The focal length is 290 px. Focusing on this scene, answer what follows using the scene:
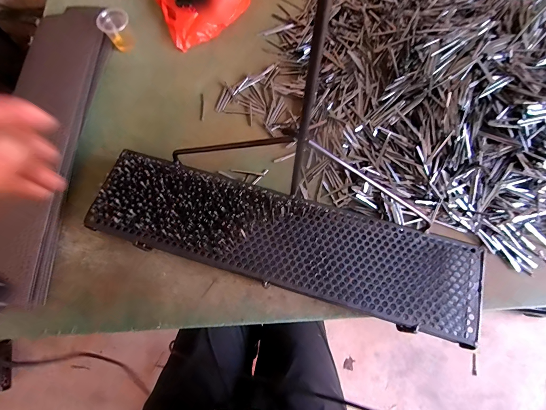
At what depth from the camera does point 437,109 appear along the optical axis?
1.597 feet

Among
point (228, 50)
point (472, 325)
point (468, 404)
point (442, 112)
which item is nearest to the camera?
point (472, 325)

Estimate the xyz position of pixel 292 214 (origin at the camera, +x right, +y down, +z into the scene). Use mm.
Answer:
(31, 16, 461)

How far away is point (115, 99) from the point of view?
611 mm

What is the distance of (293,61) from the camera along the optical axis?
62.9cm

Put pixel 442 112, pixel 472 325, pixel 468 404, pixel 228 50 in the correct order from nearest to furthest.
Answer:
pixel 472 325 < pixel 442 112 < pixel 228 50 < pixel 468 404

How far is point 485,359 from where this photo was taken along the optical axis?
93.8 cm

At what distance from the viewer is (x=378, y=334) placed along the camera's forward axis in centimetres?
96.1

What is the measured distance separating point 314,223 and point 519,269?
0.347m

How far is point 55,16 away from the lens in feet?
2.219

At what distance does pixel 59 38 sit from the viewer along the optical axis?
2.065 feet

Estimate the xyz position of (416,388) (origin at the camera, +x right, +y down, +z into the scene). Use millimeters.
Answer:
(463, 593, 926)

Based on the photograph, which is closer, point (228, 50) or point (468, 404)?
point (228, 50)

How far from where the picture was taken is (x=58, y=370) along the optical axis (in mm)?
944

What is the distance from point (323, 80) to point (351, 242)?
337 mm

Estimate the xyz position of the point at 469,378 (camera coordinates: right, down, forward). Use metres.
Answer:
(0.630, 0.557, 0.921)

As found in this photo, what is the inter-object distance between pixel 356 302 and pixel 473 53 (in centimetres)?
46.5

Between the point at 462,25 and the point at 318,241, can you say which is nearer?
the point at 318,241

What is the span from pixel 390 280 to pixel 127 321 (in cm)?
41.6

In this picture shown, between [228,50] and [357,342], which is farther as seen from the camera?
[357,342]

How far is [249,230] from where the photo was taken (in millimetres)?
450

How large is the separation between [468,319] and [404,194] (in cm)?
20.7

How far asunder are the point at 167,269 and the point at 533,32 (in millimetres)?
747
